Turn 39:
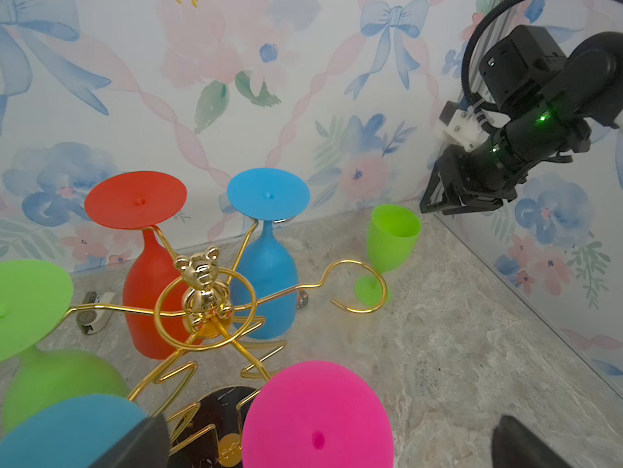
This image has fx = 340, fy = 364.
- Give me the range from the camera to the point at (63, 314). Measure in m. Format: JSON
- {"value_m": 0.210}
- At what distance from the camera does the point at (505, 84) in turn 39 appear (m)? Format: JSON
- {"value_m": 0.363}
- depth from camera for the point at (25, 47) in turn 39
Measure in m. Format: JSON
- {"value_m": 0.444}
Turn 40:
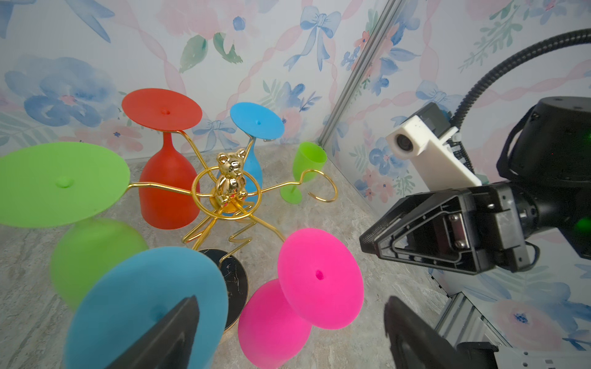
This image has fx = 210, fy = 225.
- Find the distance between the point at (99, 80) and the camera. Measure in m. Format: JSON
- {"value_m": 0.415}
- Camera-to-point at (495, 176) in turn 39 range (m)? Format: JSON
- {"value_m": 0.396}
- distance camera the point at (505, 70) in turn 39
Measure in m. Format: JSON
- {"value_m": 0.362}
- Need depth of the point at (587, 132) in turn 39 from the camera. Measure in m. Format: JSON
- {"value_m": 0.326}
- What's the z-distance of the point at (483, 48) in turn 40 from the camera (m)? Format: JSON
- {"value_m": 0.527}
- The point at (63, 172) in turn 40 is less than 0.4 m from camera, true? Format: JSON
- {"value": true}
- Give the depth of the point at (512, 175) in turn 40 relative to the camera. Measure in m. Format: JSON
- {"value_m": 0.203}
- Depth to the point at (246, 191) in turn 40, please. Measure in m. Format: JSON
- {"value_m": 0.209}
